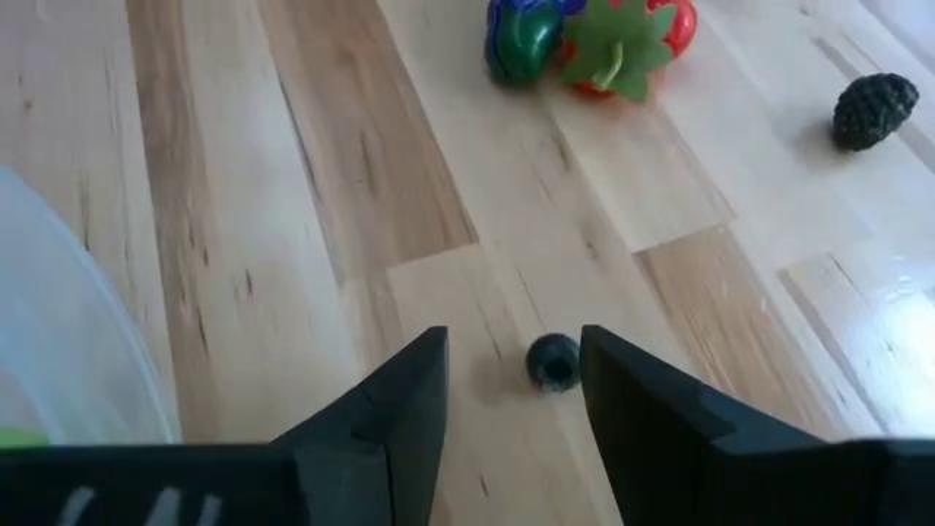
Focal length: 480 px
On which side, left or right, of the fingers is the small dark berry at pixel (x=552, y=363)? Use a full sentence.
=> For alignment with the small dark berry at pixel (x=552, y=363), the direction of travel is right.
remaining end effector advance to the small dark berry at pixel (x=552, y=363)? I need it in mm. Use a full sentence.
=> Along the tool axis, the small dark berry at pixel (x=552, y=363) sits beyond the tool tip by 13 mm.
